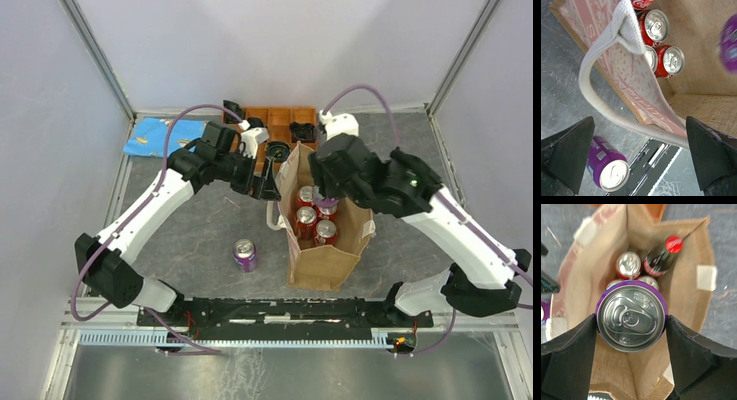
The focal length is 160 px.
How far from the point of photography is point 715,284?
0.50 m

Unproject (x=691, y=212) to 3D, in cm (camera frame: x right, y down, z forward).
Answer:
(15.9, -27.3, 48.9)

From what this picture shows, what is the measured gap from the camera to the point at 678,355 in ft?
0.36

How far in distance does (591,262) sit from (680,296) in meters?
0.18

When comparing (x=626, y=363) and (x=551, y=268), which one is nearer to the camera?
(x=626, y=363)

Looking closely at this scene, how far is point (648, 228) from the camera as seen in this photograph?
0.26 meters

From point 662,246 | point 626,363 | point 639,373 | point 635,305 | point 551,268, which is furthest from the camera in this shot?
point 551,268

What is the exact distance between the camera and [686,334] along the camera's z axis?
99mm

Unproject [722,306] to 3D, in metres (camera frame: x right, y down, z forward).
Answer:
(0.262, 0.015, 0.503)

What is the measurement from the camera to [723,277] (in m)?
0.50

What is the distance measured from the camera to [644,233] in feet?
0.98

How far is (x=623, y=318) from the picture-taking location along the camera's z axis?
0.14 meters

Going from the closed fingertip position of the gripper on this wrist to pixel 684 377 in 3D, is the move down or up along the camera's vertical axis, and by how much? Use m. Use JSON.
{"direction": "down", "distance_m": 0.029}

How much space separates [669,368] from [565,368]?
220 millimetres

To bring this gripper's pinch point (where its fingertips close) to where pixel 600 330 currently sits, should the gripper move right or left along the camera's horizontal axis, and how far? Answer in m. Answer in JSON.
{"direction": "left", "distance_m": 0.026}

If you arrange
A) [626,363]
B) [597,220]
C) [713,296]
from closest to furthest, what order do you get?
[597,220], [626,363], [713,296]

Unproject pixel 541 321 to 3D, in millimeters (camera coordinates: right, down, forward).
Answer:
(-224, 45, 356)

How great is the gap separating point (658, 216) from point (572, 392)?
48.4cm

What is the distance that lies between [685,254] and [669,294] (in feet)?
0.31

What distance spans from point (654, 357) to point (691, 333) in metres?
0.24

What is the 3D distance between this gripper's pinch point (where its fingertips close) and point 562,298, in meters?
0.14

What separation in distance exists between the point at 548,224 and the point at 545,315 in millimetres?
281

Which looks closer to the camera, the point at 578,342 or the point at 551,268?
the point at 578,342

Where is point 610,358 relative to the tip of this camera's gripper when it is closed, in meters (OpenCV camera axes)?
(-0.065, 0.124, 0.243)

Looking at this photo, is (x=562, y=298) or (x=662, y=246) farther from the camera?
(x=662, y=246)

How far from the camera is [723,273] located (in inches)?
19.71

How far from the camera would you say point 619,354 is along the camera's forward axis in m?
0.43
